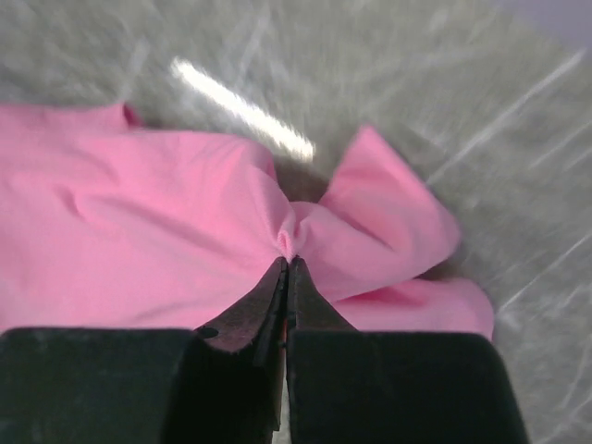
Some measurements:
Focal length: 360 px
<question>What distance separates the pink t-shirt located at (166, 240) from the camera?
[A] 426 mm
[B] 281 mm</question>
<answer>[B] 281 mm</answer>
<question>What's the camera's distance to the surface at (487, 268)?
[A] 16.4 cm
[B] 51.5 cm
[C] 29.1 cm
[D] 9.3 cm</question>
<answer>[C] 29.1 cm</answer>
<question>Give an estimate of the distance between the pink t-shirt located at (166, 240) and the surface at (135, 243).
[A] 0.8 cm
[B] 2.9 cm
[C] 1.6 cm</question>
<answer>[B] 2.9 cm</answer>
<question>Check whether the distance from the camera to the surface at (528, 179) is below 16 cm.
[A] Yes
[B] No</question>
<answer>[B] No</answer>
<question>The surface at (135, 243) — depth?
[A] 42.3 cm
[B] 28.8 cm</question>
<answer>[B] 28.8 cm</answer>
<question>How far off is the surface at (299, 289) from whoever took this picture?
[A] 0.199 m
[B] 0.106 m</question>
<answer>[B] 0.106 m</answer>
